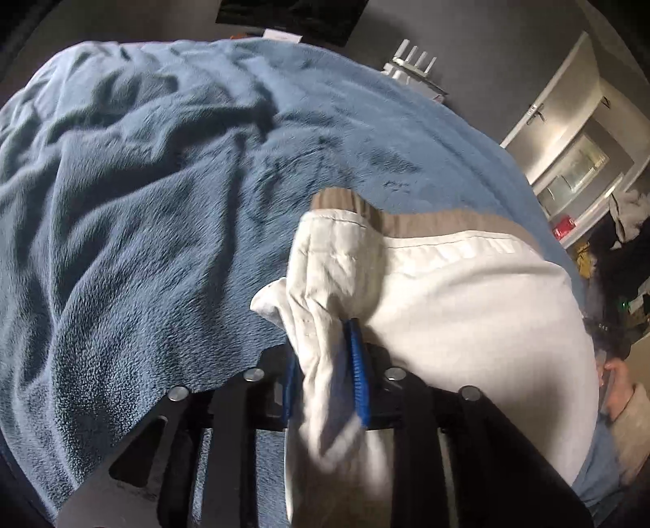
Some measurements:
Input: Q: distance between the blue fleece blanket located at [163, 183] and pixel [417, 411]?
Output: approx. 20.8 centimetres
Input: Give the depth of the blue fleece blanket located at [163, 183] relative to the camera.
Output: approx. 15.6 centimetres
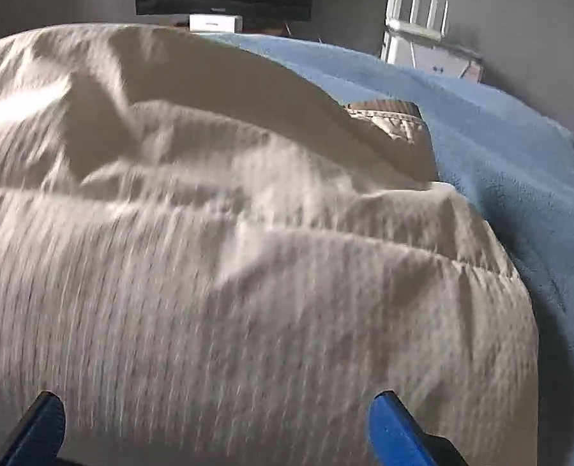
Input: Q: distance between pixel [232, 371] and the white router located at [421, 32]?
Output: approx. 153.7 centimetres
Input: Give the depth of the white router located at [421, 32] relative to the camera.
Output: approx. 130.6 centimetres
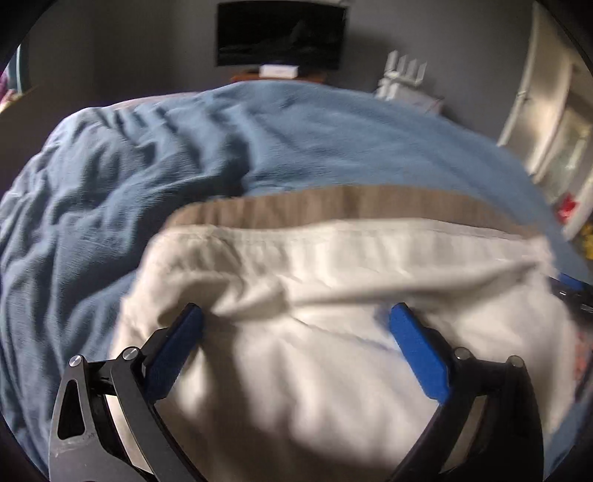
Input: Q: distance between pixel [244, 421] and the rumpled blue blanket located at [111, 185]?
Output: approx. 31.0 centimetres
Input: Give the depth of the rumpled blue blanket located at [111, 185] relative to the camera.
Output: approx. 22.4 centimetres
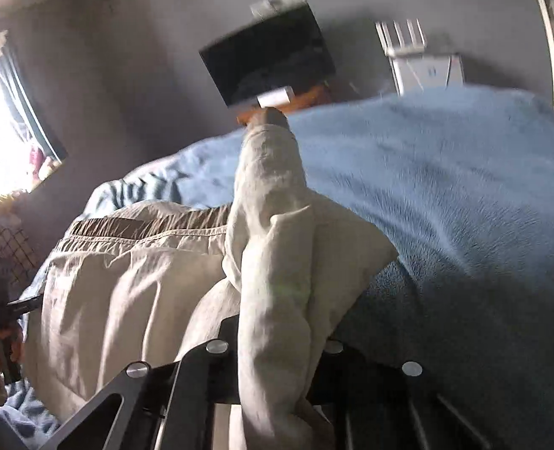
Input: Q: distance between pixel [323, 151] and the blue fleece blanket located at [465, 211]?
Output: approx. 26.0 centimetres
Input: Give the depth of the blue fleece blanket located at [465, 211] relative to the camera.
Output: approx. 21.1 centimetres
